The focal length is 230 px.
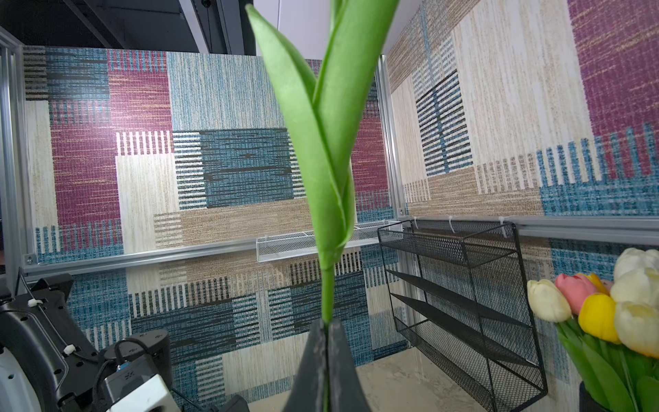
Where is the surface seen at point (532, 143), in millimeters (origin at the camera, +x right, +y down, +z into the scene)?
(372, -101, 418)

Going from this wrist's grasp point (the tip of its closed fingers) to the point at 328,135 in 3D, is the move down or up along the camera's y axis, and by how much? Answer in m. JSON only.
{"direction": "up", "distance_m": 0.070}

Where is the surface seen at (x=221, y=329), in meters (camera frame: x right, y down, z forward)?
(-0.301, 0.342, 0.671)

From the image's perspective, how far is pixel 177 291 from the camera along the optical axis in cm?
64.6

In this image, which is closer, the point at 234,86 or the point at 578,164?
the point at 578,164

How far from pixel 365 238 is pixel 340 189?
66.3cm

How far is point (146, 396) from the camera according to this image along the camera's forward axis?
169 millimetres

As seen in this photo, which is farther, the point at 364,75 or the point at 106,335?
the point at 106,335

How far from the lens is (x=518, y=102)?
430 millimetres

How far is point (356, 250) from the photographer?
79.0 centimetres

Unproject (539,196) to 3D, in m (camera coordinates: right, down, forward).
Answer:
(0.389, -0.012, 0.421)

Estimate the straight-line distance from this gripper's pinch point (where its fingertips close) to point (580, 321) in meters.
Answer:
0.327

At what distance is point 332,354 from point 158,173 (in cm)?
74.8

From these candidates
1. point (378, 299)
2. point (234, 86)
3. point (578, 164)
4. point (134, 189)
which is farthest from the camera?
point (378, 299)

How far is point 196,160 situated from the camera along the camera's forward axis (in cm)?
67.2

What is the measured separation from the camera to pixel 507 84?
0.441 meters

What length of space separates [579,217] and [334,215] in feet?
1.512

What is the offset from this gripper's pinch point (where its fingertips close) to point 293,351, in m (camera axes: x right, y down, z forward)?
(-0.098, 0.380, 0.625)

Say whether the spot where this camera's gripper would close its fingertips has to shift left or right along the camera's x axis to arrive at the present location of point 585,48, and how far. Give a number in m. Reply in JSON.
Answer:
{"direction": "right", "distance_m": 0.377}

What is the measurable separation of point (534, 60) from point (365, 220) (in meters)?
0.549

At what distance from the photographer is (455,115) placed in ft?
1.847

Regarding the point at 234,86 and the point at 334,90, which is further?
the point at 234,86

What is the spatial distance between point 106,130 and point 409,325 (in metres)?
1.052

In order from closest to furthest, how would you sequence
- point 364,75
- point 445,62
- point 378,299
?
1. point 364,75
2. point 445,62
3. point 378,299

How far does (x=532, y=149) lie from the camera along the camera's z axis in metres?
0.419

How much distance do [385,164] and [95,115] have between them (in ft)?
2.815

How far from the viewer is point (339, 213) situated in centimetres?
8.0
